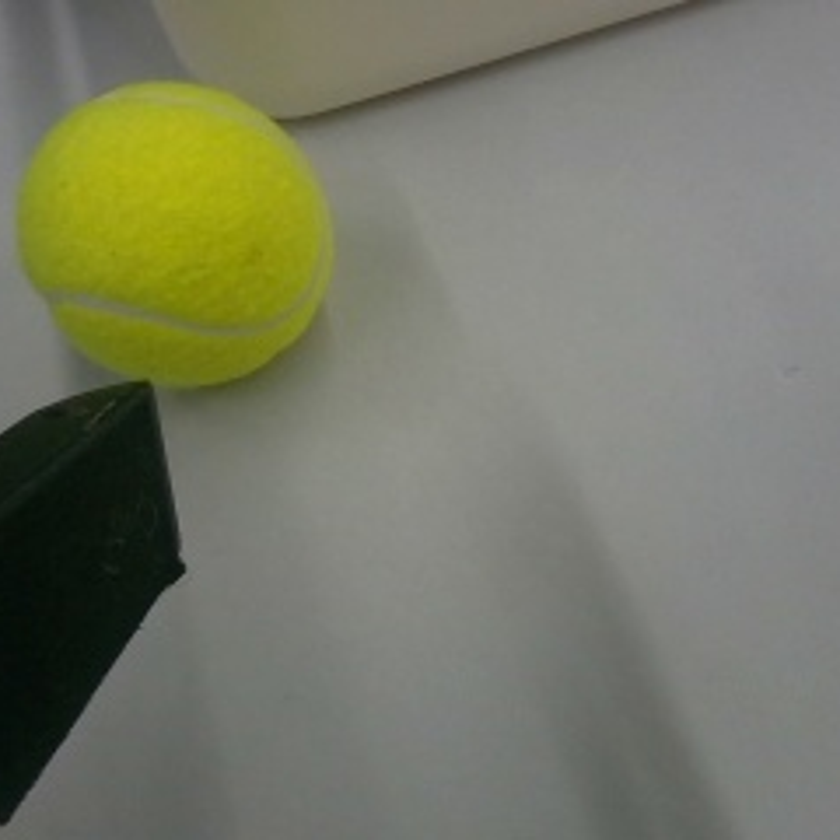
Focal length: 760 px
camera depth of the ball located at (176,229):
6 in.
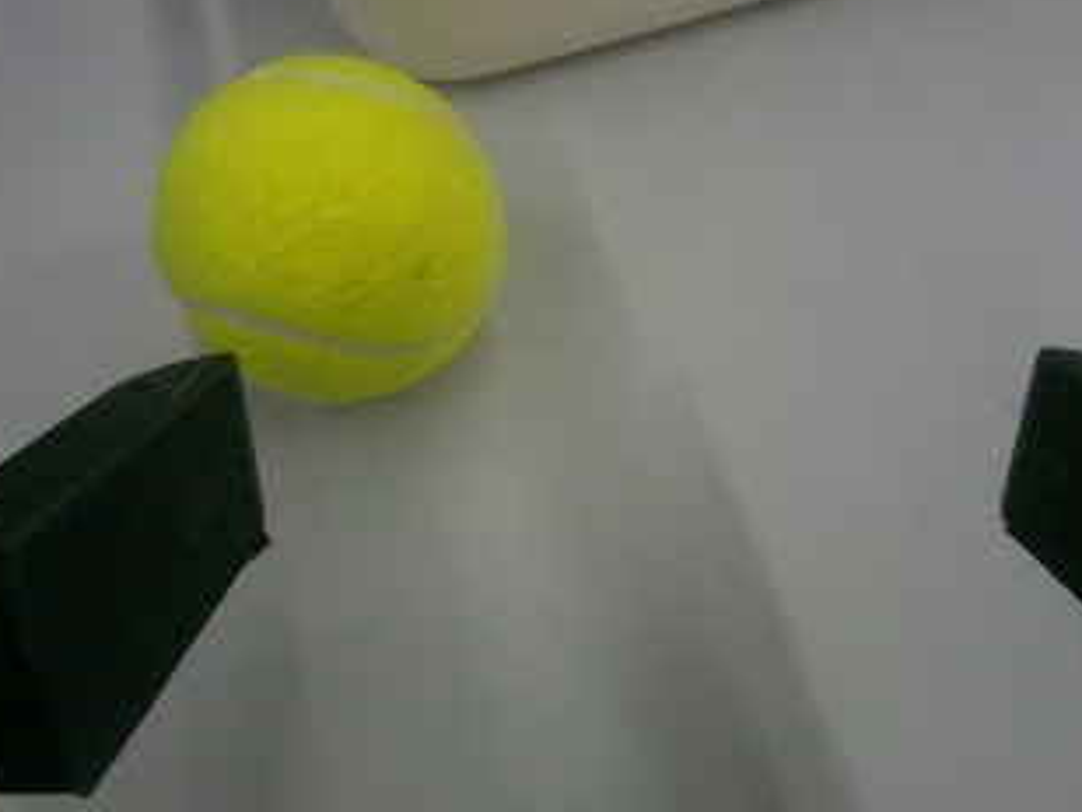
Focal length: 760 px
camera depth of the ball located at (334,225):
5 in.
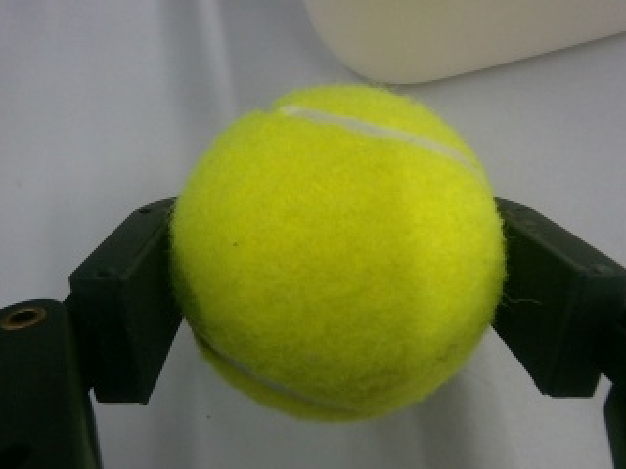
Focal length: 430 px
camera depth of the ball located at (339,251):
3 in.
